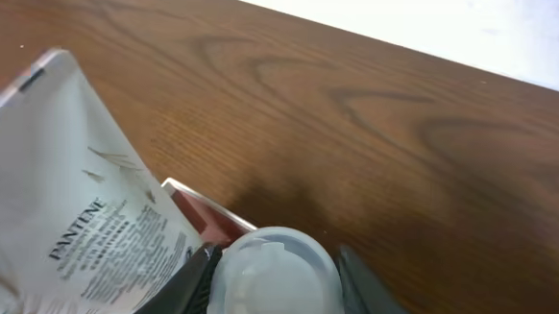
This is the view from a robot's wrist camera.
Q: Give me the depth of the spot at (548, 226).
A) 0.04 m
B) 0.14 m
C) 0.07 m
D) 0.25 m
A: D
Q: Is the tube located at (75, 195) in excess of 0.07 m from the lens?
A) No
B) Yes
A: B
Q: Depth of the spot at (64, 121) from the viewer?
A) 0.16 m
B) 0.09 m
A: B
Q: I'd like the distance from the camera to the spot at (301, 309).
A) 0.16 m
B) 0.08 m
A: B
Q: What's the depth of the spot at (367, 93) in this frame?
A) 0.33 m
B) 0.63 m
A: A
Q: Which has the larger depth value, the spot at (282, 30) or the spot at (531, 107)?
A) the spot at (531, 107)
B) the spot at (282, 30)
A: B
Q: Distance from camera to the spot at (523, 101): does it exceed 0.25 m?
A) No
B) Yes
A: B
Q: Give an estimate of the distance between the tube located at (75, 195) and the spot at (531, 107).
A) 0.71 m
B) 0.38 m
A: B
